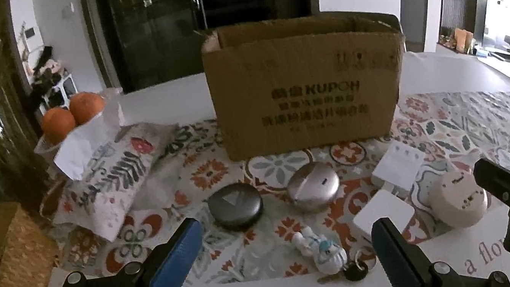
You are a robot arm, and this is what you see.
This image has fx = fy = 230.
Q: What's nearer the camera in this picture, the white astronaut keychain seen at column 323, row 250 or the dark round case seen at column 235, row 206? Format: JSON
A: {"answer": "white astronaut keychain"}
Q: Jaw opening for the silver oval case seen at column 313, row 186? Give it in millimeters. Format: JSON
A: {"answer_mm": 57}
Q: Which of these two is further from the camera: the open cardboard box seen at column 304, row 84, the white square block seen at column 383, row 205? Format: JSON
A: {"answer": "open cardboard box"}
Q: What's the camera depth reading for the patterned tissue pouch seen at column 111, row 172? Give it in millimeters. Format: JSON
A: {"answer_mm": 234}
